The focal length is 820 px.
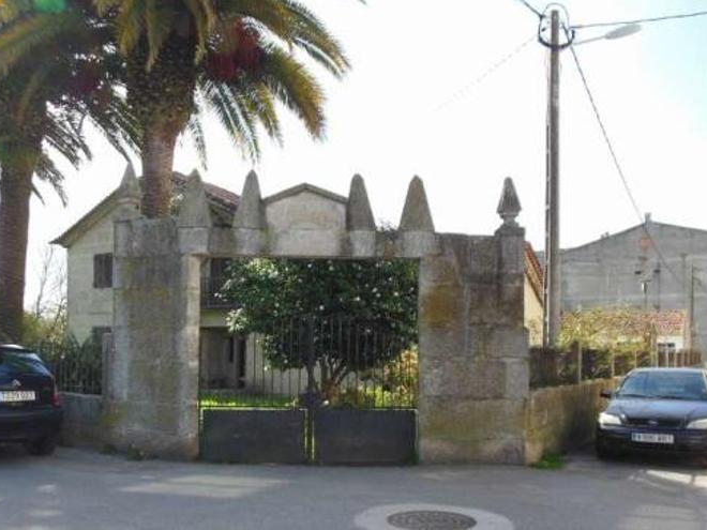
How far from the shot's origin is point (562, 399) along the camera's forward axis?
12.7 meters

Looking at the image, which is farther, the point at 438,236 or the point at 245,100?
the point at 245,100

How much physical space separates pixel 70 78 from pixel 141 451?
6.65 metres

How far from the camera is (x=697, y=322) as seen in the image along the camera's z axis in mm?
59547

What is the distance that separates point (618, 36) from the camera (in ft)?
46.4

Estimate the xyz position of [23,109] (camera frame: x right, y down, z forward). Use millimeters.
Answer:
(-5304, -2493, 13168)

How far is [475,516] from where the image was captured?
25.4 feet

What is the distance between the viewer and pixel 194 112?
1459 cm

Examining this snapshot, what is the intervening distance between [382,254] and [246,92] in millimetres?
5206

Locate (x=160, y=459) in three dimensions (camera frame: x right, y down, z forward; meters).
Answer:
(-2.48, 2.50, 10.55)

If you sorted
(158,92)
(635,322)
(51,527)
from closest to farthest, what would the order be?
(51,527) < (158,92) < (635,322)

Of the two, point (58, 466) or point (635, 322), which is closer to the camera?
point (58, 466)

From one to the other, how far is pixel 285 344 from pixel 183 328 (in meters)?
3.77

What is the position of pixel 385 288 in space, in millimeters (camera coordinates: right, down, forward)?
(563, 421, 14720)

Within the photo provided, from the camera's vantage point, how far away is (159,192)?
40.7 ft

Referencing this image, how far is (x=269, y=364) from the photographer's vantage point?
14855mm

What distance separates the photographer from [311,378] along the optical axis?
417 inches

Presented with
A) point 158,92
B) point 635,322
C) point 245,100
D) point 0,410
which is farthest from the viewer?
point 635,322

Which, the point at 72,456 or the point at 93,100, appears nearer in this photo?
the point at 72,456

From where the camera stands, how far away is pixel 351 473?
32.6ft

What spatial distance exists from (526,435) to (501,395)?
620mm

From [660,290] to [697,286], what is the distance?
8.50ft

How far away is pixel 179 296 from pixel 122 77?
17.1 feet
